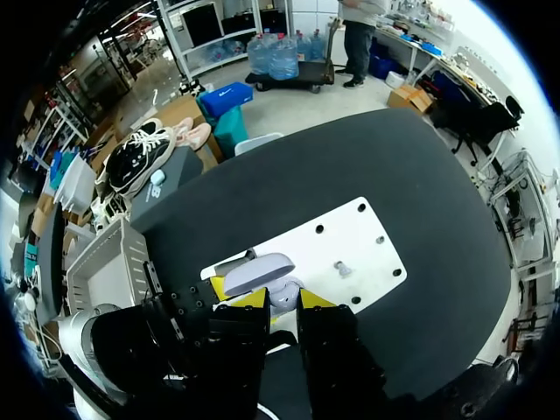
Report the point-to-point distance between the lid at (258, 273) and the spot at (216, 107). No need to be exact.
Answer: A string stretched from the lid at (258, 273) to the spot at (216, 107) would measure 123 centimeters.
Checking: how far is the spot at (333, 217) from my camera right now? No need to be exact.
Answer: The spot at (333, 217) appears at a camera distance of 28 centimeters.
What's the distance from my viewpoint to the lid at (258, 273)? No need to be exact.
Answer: From where the picture was taken, the lid at (258, 273) is about 10 centimeters away.
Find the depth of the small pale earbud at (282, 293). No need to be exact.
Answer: The range from the camera to the small pale earbud at (282, 293) is 11 centimeters.
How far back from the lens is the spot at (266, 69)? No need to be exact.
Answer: Along the camera's viewing axis, the spot at (266, 69) is 137 centimeters out.
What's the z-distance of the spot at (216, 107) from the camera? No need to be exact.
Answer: The range from the camera to the spot at (216, 107) is 97 centimeters.
